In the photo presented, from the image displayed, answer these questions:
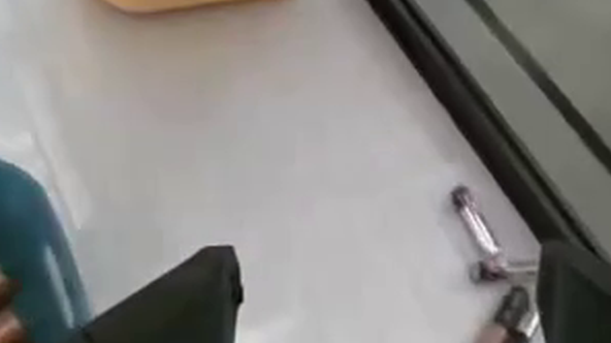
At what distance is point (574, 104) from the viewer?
1892mm

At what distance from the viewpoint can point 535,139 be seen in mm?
1743

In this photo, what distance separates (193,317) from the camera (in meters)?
0.08

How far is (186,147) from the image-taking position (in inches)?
13.70

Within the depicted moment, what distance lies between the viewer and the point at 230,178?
0.34 metres

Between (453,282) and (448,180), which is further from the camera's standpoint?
(448,180)

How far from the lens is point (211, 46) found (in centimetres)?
39.7

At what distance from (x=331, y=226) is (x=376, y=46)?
5.91 inches

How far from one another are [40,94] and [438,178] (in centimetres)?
22.0

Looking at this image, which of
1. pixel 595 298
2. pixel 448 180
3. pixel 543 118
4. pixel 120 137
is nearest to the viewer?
pixel 595 298

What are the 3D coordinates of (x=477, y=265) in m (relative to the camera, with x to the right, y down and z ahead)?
(0.090, 0.049, 0.348)

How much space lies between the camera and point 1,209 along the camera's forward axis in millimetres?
253

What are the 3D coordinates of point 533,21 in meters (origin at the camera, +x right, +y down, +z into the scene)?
(0.723, -0.474, 2.089)

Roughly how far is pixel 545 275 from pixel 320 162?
0.875 feet

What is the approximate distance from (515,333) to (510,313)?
1.2 cm

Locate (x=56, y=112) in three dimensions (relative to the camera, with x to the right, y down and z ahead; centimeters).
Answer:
(-12.4, -3.0, 33.8)

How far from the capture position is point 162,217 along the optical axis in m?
0.32

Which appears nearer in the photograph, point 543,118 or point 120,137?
point 120,137

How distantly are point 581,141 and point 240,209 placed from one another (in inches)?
65.34

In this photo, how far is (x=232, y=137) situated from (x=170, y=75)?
5.2 cm

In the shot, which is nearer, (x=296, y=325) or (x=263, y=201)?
(x=296, y=325)

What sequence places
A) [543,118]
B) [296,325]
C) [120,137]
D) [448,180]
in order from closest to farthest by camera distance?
[296,325] < [120,137] < [448,180] < [543,118]

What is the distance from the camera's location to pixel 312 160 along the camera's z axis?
0.37 metres
